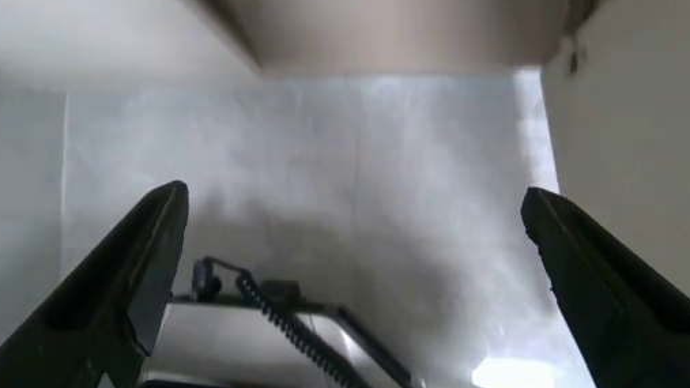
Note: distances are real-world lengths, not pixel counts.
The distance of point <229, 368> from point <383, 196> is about 35.9 cm.
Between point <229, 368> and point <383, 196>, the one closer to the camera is point <229, 368>.
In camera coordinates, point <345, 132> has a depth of 75.3 cm.
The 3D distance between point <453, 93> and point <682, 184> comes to 44.2 cm.
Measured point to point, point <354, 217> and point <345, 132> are 14.2 cm apart.
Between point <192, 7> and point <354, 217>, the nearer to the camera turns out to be point <192, 7>.
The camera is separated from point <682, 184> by 31.8 cm.
